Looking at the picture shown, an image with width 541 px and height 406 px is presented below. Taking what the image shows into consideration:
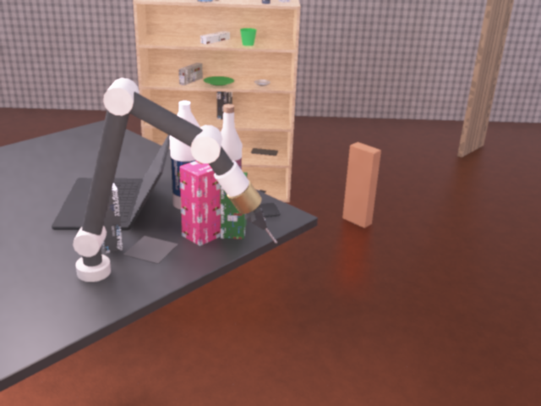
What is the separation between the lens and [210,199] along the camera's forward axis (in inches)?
62.23

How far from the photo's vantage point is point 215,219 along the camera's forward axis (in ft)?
5.32

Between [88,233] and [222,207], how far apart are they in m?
0.36

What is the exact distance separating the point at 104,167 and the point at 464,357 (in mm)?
1703

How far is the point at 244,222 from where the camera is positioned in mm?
1650

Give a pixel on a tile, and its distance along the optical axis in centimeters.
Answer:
[150,249], 158.3 centimeters

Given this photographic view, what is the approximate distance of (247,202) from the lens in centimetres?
133.9

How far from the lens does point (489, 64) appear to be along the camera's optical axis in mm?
4033

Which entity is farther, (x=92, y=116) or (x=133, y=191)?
(x=92, y=116)

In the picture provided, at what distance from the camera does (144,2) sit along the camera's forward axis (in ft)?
9.88

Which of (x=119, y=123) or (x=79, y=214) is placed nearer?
(x=119, y=123)

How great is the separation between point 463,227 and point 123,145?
1978 mm

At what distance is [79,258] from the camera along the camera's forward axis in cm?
154.1

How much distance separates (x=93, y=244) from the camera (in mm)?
1406

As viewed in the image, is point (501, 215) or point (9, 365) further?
point (501, 215)

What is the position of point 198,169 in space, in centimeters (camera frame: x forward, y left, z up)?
(154.8, 18.3, 8.5)

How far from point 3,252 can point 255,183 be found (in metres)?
2.24

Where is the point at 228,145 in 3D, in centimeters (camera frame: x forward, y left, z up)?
(172.3, 11.8, 16.1)
